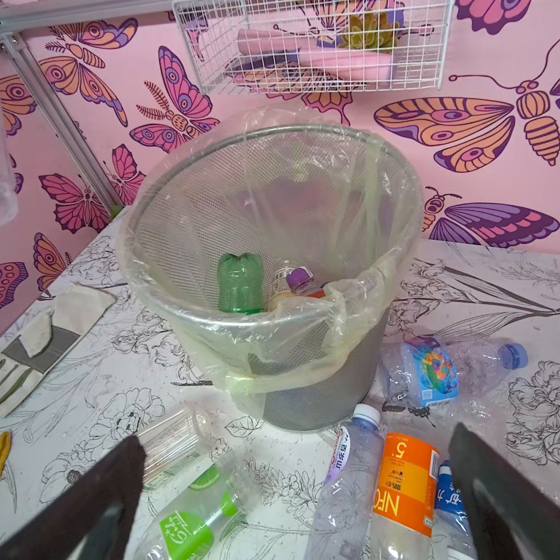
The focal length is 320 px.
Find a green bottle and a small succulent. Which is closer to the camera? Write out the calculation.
Green bottle: at (241, 271), depth ≈ 39.5 cm
Small succulent: at (372, 33), depth ≈ 31.3 cm
Comparison: 31.3 < 39.5
Answer: small succulent
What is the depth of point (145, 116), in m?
0.652
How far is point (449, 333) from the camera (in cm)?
48.5
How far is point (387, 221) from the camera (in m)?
0.337
